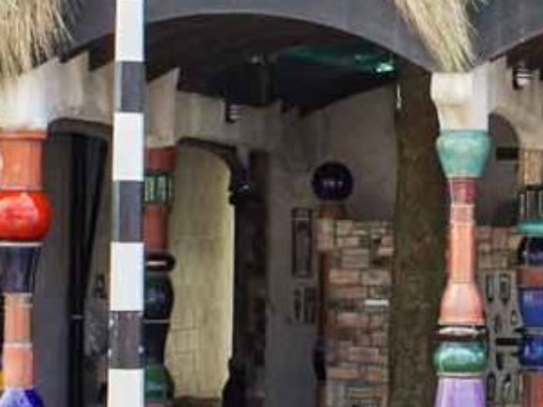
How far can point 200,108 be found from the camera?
17.3 m

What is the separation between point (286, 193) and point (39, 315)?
210 cm

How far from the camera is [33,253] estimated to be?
14.1m

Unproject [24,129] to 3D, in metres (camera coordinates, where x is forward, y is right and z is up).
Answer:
(13.95, -1.32, 0.39)

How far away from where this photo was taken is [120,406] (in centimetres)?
1268

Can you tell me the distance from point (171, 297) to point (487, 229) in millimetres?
2956

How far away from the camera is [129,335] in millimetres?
12696

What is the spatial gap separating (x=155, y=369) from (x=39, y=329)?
3.43 meters

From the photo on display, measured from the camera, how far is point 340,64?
733 inches

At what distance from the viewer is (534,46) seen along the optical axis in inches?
551

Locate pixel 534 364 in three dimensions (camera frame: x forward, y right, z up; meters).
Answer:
(15.68, 1.60, -0.98)

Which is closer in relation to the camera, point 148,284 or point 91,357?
point 148,284

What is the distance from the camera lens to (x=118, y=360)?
41.7ft

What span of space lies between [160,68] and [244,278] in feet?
15.9

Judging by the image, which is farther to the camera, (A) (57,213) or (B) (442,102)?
(A) (57,213)

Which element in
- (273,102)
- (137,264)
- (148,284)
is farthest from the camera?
(273,102)

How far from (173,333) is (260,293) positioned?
281 cm

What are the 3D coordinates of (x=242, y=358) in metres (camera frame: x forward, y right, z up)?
(20.32, -0.23, -1.21)

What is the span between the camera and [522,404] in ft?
54.9

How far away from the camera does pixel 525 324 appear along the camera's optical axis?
15.7 meters

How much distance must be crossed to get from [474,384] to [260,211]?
6.60 m

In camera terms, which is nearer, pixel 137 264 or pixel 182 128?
pixel 137 264

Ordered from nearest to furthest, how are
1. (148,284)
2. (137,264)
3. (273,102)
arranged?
(137,264), (148,284), (273,102)
